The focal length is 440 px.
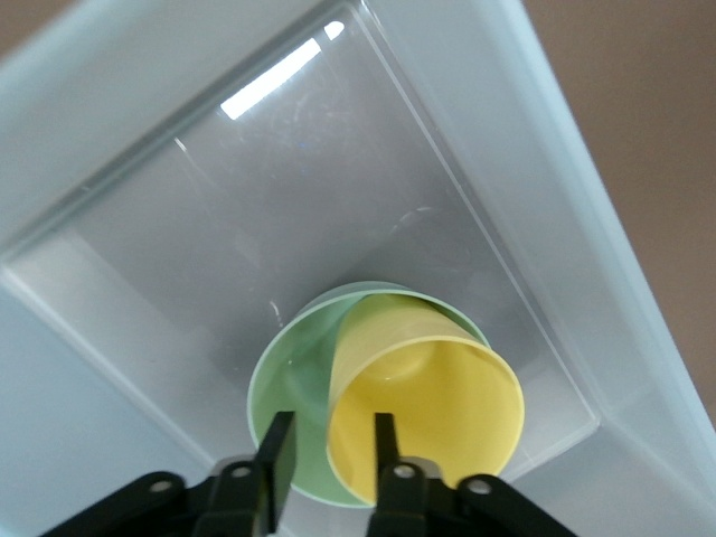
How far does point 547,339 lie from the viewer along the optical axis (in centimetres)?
25.8

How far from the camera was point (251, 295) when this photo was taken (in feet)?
0.757

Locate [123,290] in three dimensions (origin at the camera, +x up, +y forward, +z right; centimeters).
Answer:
(-0.9, 22.3, -12.3)

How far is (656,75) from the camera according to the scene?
212 millimetres

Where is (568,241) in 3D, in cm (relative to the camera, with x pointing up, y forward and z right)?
(1.8, 23.7, 11.4)

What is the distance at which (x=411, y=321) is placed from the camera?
181mm

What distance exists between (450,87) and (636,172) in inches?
4.40

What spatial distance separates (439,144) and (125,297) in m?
0.178

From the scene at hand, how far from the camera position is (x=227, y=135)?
20.3 cm

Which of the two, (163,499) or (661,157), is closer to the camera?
(163,499)

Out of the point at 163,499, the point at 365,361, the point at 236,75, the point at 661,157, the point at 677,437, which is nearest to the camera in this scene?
the point at 163,499

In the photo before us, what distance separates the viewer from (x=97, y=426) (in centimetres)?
24.8

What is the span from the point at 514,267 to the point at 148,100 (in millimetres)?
201

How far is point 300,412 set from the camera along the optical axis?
23.8cm

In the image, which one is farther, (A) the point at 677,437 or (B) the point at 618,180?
(A) the point at 677,437

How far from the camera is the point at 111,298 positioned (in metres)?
0.223

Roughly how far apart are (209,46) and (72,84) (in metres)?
0.062

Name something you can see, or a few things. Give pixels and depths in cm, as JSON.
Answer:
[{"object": "pale mint-green bowl", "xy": [286, 393], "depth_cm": 23.6}]
